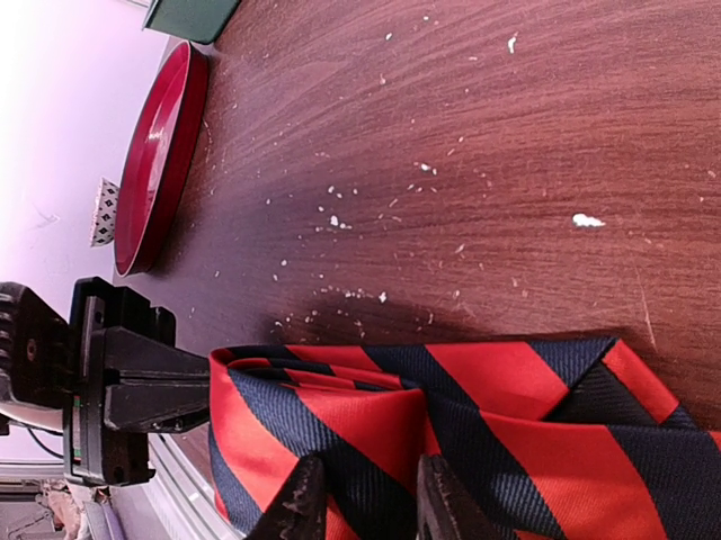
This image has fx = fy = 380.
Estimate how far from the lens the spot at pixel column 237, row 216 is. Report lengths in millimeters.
About 235 millimeters.
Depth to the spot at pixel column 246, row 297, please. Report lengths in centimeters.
About 21.4 centimeters.
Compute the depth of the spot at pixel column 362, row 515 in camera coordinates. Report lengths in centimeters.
About 8.3 centimeters.
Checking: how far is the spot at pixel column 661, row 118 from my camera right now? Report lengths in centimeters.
About 7.7 centimeters.
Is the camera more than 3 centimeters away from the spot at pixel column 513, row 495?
Yep.
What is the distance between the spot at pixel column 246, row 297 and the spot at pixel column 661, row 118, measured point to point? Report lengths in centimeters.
About 21.1 centimeters.
